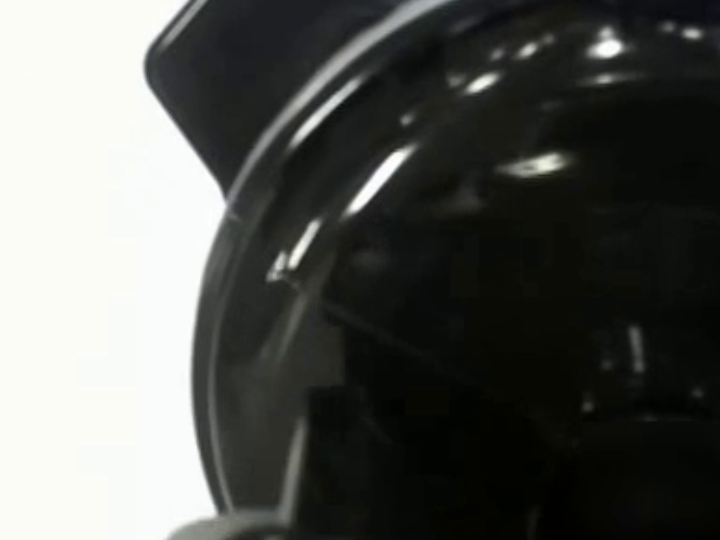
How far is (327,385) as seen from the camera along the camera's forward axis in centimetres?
16.0

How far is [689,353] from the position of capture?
159 millimetres

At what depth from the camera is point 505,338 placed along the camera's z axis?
162 millimetres

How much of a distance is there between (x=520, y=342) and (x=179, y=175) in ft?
0.328

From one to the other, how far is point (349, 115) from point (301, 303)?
2.4 cm

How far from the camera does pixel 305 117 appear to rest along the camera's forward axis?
0.165 m

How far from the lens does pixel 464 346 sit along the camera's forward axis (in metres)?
0.163

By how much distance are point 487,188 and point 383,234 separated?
1.4cm

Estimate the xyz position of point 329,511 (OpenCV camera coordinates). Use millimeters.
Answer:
(-3, 23, 129)

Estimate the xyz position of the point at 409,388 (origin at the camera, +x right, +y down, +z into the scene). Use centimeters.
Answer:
(0.6, 1.5, 16.6)

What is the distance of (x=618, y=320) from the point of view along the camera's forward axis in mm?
159

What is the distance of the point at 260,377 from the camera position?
175 millimetres

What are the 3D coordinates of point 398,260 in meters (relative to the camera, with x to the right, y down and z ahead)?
(0.005, -0.001, 0.162)

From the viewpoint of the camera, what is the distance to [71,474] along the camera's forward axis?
27.3 centimetres

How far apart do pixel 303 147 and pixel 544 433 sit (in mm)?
45

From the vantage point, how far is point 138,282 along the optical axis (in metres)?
0.253

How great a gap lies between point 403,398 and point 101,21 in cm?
10.2
